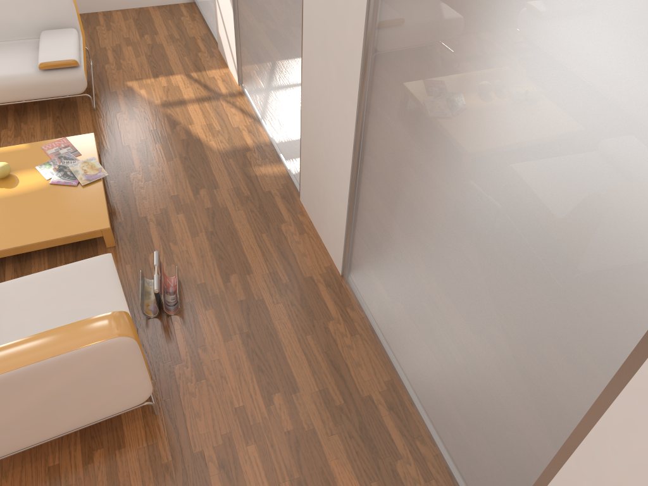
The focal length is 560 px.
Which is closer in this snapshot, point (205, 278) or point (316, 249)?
point (205, 278)

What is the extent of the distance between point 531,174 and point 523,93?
21 centimetres

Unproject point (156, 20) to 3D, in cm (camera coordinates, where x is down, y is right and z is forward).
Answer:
(-217, -164, 549)

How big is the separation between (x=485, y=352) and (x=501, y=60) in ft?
3.16

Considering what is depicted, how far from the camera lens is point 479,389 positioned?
2.01m

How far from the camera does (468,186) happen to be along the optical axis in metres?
1.78

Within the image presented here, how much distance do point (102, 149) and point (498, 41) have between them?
10.4 ft

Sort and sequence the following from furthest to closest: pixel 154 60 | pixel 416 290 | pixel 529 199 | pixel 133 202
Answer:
1. pixel 154 60
2. pixel 133 202
3. pixel 416 290
4. pixel 529 199

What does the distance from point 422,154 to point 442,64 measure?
348 mm

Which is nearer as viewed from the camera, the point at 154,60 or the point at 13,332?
the point at 13,332

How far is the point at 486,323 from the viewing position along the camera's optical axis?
1867 mm

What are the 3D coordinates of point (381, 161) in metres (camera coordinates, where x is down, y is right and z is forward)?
(-0.35, 0.24, 2.37)

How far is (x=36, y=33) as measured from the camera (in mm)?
4308

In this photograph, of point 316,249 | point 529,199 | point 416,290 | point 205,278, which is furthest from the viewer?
point 316,249

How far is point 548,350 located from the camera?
5.21 feet

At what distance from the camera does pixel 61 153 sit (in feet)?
11.9

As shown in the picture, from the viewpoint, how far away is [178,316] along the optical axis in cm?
294

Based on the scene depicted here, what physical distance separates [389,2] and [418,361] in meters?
1.47

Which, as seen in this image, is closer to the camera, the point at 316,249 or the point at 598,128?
the point at 598,128

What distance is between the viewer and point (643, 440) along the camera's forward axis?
1299 mm

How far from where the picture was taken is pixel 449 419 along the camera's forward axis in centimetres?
231

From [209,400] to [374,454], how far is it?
79cm

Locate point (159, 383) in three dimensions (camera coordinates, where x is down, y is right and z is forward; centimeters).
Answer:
(67, -78, 265)
